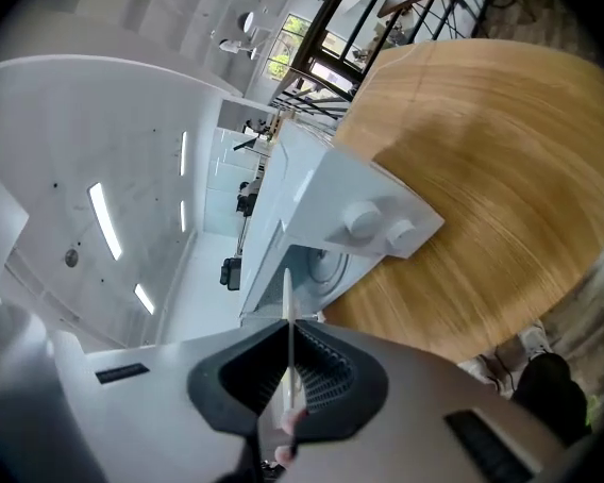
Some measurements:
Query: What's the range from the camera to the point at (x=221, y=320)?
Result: Roughly 4025 millimeters.
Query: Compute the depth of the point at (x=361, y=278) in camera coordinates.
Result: Roughly 356 millimeters.
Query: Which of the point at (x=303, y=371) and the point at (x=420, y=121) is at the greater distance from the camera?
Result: The point at (x=420, y=121).
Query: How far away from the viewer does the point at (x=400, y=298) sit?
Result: Roughly 275 millimeters.
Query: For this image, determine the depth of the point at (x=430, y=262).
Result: Roughly 237 millimeters.
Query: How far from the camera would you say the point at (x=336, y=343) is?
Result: Roughly 73 millimeters.
